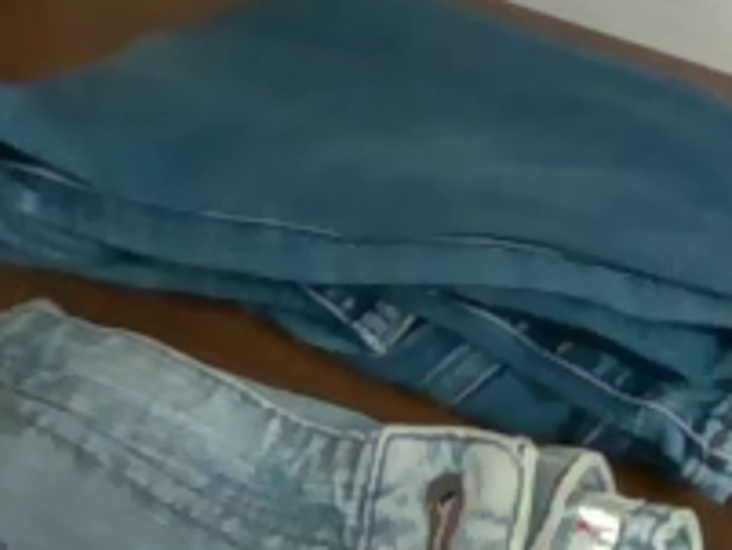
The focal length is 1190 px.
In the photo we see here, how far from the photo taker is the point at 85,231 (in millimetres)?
380

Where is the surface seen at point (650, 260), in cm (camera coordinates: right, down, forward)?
(8.6, -0.4, 35.3)

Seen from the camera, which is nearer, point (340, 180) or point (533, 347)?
point (533, 347)

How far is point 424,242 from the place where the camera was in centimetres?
35.5

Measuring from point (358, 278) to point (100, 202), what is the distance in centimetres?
8.3

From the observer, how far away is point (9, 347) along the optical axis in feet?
1.080

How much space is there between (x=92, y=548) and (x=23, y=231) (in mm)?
134

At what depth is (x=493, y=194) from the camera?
0.388m

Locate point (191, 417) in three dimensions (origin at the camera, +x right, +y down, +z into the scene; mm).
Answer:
(-41, 34, 308)

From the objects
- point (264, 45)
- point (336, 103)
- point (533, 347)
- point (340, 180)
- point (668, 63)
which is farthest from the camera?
point (668, 63)

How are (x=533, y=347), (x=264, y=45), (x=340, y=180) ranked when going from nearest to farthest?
(x=533, y=347), (x=340, y=180), (x=264, y=45)

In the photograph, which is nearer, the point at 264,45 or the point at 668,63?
the point at 264,45

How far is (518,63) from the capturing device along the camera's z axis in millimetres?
518

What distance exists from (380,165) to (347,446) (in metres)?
0.132

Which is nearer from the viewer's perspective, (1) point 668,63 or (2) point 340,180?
(2) point 340,180

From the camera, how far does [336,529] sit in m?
0.284

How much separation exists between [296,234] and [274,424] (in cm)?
7.6

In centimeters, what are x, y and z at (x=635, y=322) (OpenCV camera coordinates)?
(7.9, 1.4, 34.1)

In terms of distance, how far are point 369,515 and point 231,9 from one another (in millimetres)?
331

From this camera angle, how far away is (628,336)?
0.339 m

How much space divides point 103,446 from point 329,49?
25.4cm

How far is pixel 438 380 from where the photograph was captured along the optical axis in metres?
0.360

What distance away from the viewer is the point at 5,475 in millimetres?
302
